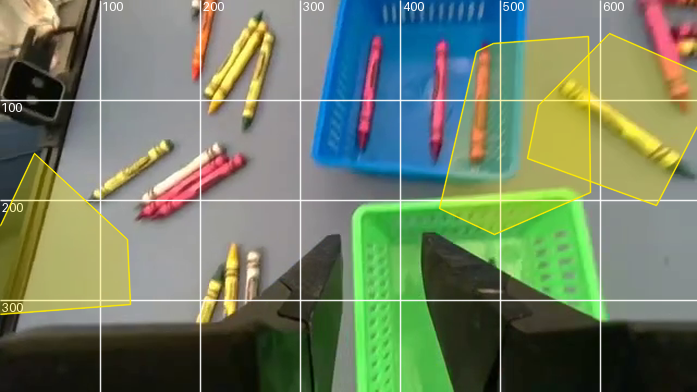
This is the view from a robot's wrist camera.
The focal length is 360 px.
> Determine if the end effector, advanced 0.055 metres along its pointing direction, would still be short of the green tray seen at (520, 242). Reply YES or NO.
YES
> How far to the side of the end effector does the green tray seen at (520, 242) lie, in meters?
0.095 metres right
